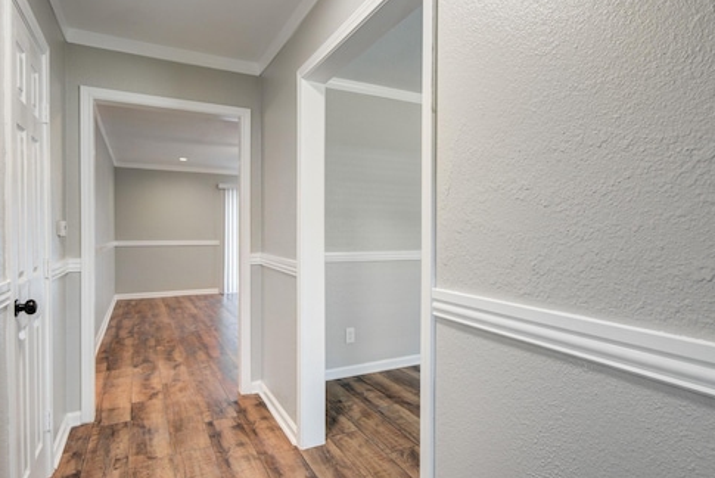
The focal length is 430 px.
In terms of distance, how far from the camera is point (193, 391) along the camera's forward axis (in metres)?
3.03

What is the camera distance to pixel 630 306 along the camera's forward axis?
738mm

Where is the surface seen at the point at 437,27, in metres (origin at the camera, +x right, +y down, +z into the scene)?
(0.23, -0.61, 1.22)

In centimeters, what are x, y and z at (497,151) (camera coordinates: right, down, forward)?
(34, -21, 101)

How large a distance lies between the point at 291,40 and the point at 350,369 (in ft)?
7.65

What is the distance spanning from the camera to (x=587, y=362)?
2.68 feet

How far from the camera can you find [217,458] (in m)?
2.14

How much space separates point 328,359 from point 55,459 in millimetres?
1705

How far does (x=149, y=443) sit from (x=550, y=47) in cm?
255

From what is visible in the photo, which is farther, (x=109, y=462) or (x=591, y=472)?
(x=109, y=462)

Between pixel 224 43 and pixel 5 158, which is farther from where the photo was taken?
pixel 224 43

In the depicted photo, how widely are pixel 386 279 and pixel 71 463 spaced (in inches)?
87.1

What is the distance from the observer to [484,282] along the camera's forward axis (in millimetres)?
1073

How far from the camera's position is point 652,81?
27.1 inches

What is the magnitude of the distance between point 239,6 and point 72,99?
1167 millimetres

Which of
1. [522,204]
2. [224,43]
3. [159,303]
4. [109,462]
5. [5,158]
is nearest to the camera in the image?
[522,204]

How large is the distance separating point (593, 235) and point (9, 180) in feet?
5.63

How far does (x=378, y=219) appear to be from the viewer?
334 centimetres

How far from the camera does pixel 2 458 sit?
1318 millimetres

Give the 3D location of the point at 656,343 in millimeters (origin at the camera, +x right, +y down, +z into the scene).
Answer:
(497, 172, 688)

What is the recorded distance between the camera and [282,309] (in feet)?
8.42

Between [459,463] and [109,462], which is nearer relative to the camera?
[459,463]

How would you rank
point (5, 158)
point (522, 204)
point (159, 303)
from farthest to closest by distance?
point (159, 303)
point (5, 158)
point (522, 204)
